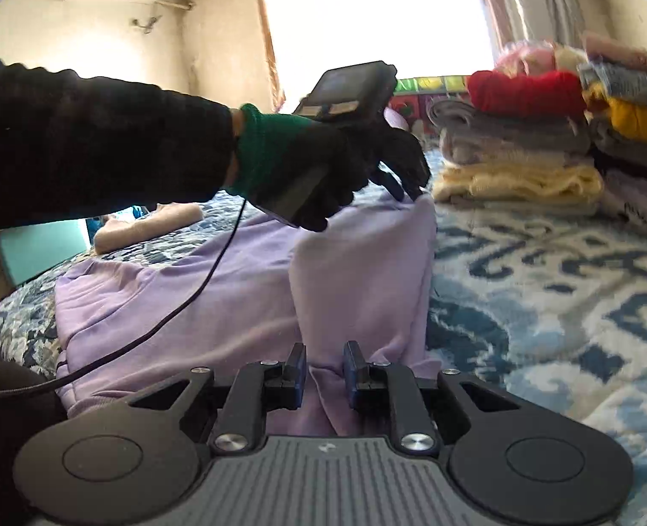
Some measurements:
At what distance from the camera does the point at (x=249, y=92) appear? Report lengths in centimetres.
197.6 centimeters

As seen in the photo, which lies farther from the camera: the point at (x=557, y=249) or the point at (x=534, y=296)?
the point at (x=557, y=249)

Determine the distance from the point at (x=208, y=307) to the point at (x=557, y=249). Report lengths in centimetres.
33.8 centimeters

The point at (x=208, y=307) or the point at (x=227, y=370): which one is farther away from the camera?
the point at (x=208, y=307)

